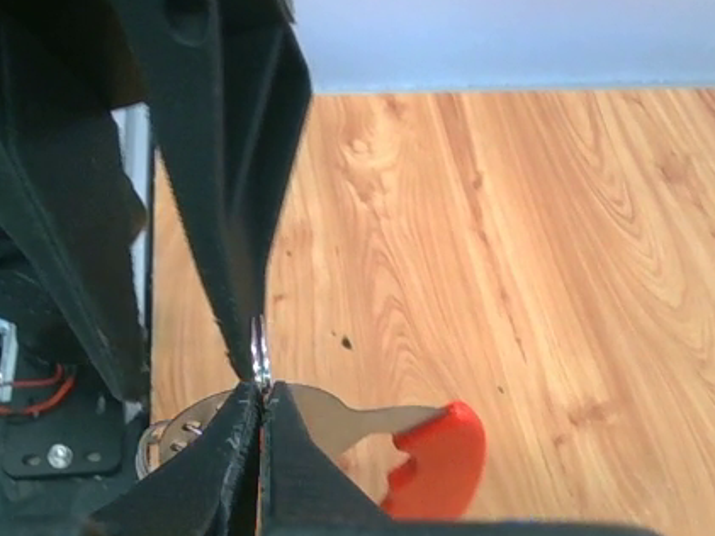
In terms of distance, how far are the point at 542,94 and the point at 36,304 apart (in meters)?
0.492

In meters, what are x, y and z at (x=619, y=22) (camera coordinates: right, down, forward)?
(0.242, -0.229, 0.718)

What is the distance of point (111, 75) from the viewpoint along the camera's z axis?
0.167 metres

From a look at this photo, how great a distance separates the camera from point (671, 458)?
474mm

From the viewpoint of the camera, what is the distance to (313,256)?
53.8cm

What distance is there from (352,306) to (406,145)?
17.4cm

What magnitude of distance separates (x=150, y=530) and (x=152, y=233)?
48.4cm

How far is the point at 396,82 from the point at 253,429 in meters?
0.651

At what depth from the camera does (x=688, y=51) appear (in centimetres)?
75.7

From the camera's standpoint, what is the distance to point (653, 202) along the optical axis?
61.4cm

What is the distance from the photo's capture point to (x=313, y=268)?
1.744 ft

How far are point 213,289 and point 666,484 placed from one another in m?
0.407

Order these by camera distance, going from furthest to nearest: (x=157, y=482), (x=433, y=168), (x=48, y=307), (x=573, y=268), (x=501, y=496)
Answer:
(x=433, y=168)
(x=573, y=268)
(x=501, y=496)
(x=48, y=307)
(x=157, y=482)

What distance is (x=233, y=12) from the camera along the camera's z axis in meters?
0.151

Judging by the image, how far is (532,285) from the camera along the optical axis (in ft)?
1.792

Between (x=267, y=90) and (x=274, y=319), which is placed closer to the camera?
(x=267, y=90)

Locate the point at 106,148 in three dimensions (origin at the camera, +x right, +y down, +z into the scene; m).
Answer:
(-0.060, -0.028, 0.170)

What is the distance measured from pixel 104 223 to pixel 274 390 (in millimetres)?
58

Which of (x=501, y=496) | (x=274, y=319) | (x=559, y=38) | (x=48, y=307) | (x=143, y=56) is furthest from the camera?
(x=559, y=38)

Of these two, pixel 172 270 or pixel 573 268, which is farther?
pixel 573 268

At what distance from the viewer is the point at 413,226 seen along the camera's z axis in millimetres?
568

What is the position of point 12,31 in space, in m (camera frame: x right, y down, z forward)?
(-0.066, -0.046, 0.137)
